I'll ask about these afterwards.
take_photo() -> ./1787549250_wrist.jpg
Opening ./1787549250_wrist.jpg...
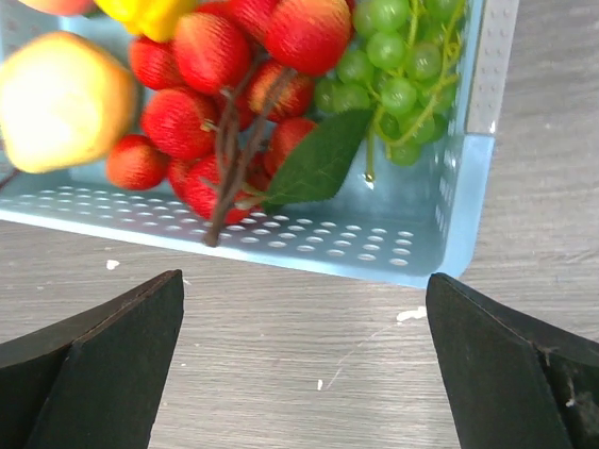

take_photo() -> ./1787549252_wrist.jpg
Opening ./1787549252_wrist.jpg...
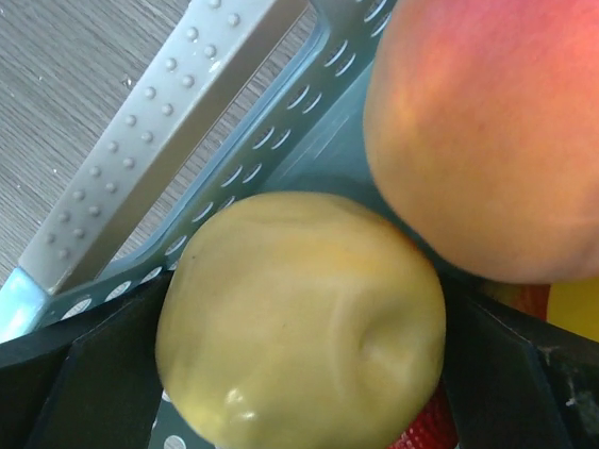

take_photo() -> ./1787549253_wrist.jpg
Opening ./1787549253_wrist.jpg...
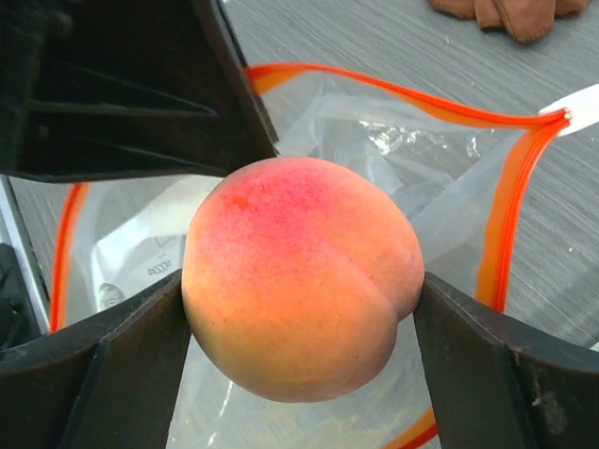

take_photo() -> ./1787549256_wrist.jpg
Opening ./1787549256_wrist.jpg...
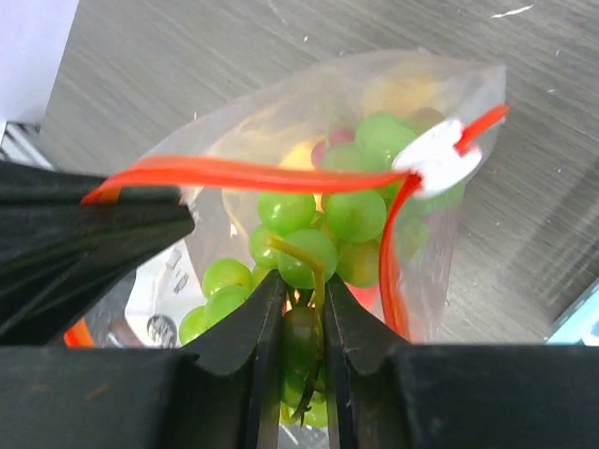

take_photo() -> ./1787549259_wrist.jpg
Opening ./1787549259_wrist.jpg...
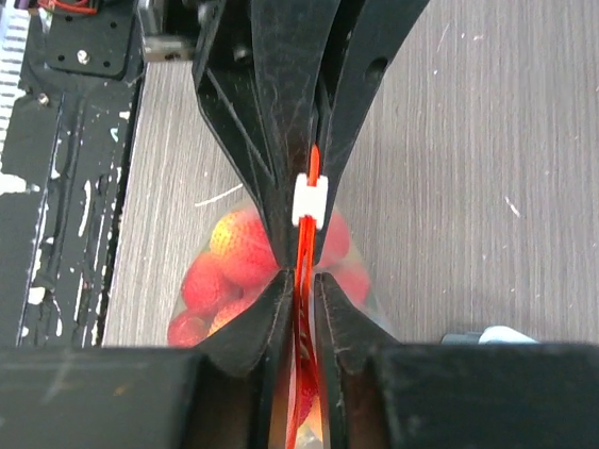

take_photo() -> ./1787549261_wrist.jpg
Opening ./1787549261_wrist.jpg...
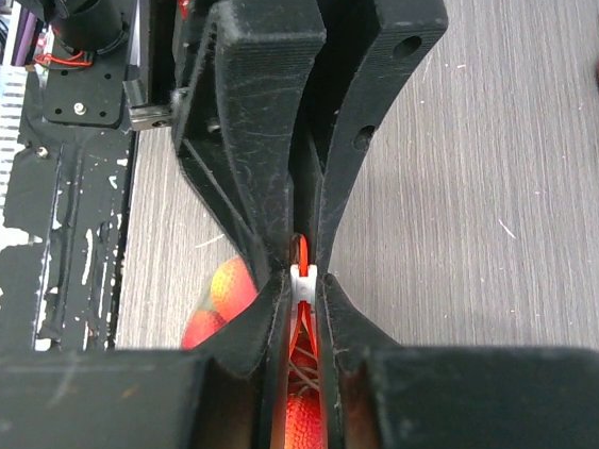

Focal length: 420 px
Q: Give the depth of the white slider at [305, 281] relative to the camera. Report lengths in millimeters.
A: 143 mm
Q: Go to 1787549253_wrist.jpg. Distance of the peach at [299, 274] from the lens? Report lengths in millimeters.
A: 104 mm
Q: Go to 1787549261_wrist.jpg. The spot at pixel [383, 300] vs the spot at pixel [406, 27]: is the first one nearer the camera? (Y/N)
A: N
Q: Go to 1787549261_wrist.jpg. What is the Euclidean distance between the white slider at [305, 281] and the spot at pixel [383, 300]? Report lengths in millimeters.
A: 270 mm
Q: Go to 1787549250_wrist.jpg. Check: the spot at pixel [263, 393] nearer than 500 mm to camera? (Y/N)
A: Y
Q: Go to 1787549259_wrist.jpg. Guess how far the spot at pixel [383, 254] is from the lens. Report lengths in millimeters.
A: 394 mm
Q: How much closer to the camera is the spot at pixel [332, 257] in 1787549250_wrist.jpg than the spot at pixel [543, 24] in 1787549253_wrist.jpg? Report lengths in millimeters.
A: 184 mm
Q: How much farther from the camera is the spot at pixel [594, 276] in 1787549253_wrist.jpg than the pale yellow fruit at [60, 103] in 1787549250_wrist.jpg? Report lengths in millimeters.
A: 54 mm
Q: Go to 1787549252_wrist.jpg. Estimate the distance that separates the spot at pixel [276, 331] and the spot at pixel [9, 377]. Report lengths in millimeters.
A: 46 mm
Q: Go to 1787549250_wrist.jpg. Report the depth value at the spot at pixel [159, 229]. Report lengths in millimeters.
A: 219 mm
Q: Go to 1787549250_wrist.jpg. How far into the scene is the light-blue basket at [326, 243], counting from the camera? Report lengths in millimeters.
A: 211 mm
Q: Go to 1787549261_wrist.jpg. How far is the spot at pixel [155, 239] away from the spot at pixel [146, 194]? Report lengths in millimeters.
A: 45 mm
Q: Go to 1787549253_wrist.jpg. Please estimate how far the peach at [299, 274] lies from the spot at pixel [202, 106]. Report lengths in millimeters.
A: 53 mm
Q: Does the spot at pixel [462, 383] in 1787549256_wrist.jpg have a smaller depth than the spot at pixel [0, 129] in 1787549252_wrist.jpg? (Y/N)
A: Y
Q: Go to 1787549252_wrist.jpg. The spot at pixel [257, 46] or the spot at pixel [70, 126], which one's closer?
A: The spot at pixel [257, 46]
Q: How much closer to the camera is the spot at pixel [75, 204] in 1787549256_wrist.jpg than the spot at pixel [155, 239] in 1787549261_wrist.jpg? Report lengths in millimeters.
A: 274 mm
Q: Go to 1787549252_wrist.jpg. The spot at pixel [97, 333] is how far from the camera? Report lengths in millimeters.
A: 91 mm
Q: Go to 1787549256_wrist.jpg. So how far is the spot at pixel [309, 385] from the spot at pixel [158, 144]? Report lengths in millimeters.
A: 396 mm
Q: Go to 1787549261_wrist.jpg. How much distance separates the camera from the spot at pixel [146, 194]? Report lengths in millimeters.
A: 397 mm
